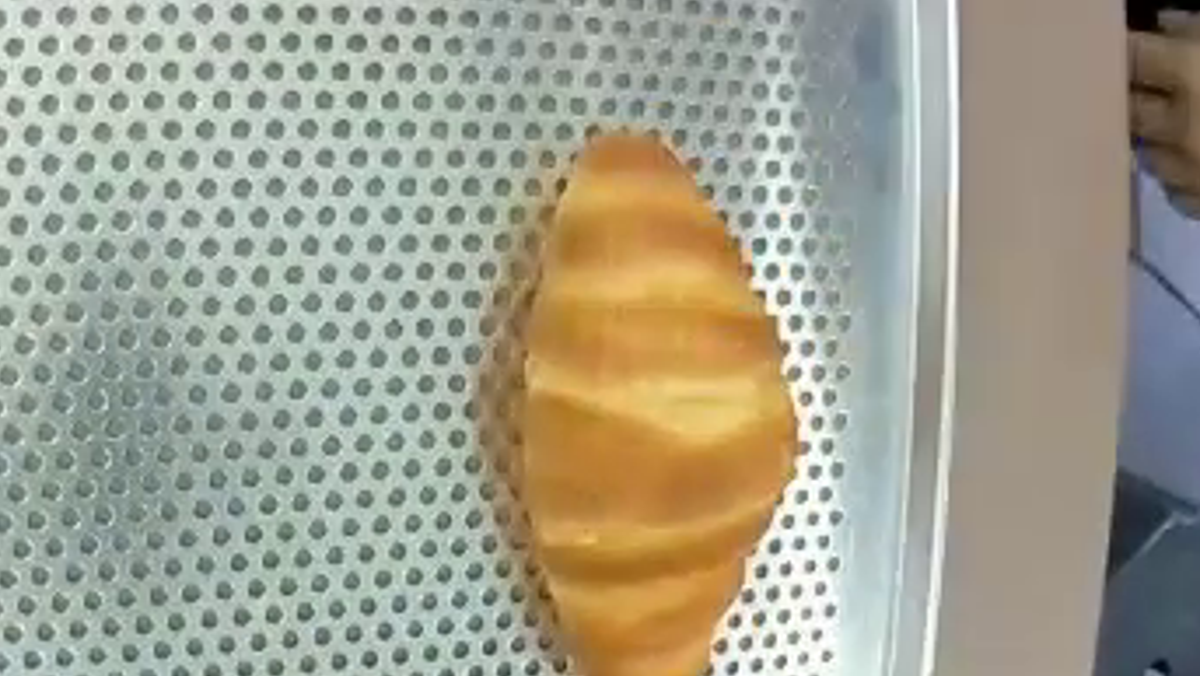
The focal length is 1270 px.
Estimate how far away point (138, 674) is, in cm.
30.9
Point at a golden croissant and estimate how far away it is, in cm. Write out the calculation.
Location: (662, 418)
Opposite edges: (523, 427), (795, 427)
Size in the image = 795 - 523 = 272 px
True size ≈ 6.5 cm
Distance from the camera = focal length * true size / size in the image = 1270 * 6.5 / 272 = 30.3 cm
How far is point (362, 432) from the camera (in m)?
0.312
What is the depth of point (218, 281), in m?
0.298
